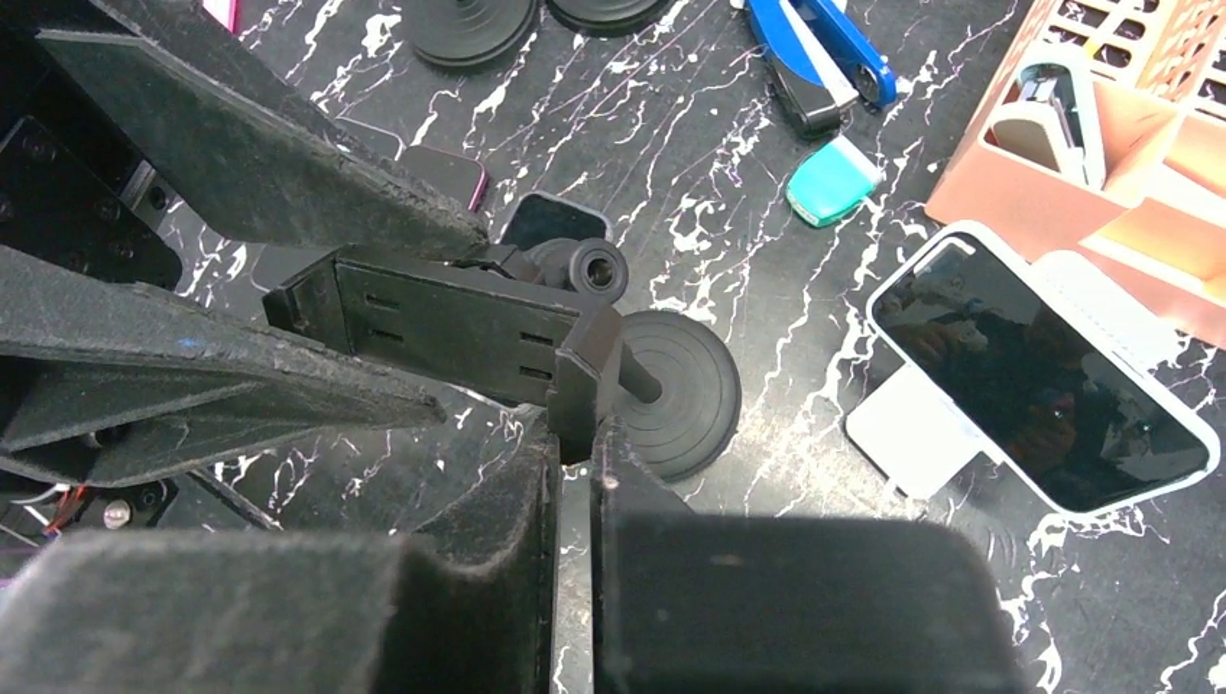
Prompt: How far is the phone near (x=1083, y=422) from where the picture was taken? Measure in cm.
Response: It's about 28.9 centimetres away.

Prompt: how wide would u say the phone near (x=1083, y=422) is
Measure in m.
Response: I'd put it at 0.075 metres.

